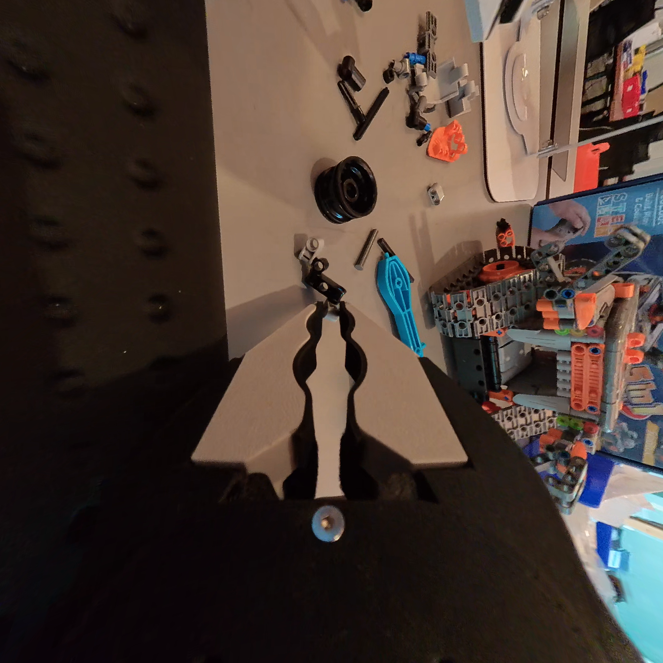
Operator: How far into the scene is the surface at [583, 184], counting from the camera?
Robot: It's roughly 1.373 m from the lens.
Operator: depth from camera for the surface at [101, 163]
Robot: That's 0.083 m.
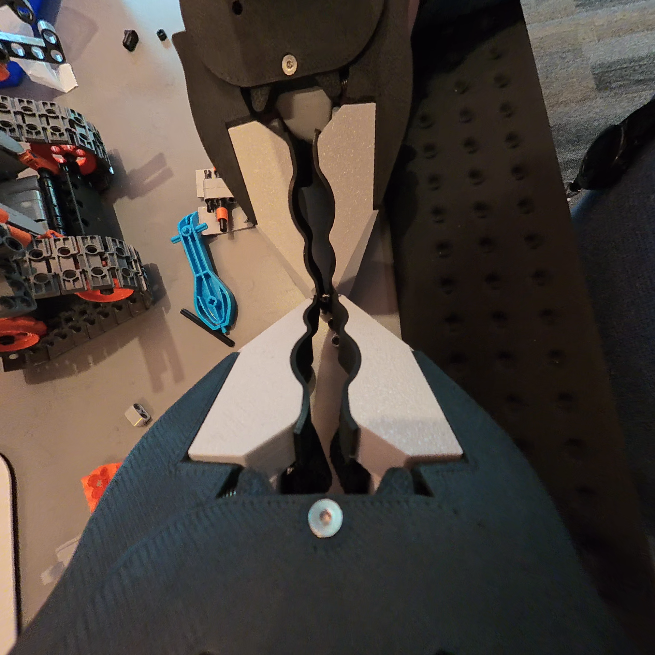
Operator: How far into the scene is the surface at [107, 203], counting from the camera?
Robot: It's roughly 0.226 m from the lens.
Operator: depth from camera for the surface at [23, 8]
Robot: That's 0.138 m.
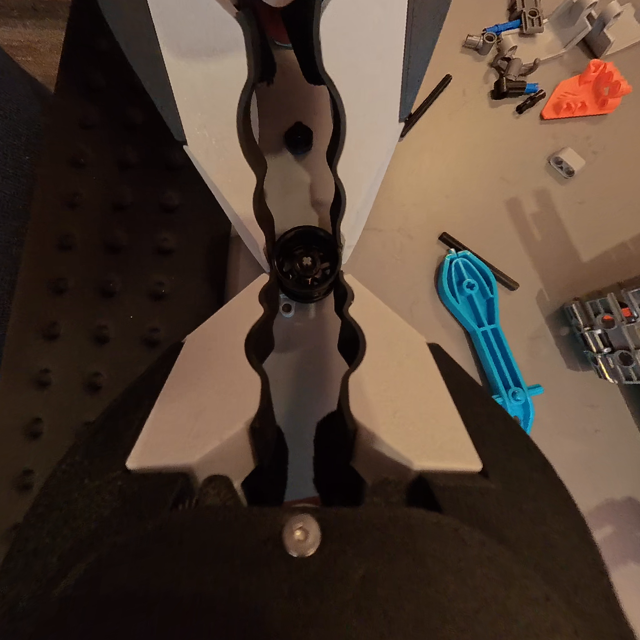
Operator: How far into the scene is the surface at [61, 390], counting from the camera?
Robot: It's roughly 0.144 m from the lens.
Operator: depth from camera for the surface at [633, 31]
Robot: That's 0.192 m.
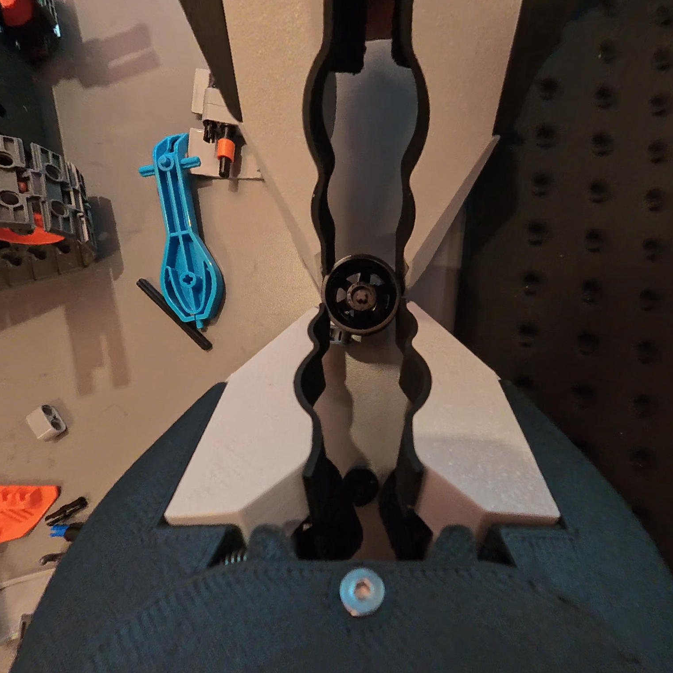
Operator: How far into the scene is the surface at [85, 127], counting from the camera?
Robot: It's roughly 0.197 m from the lens.
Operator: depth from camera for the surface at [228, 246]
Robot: That's 0.180 m.
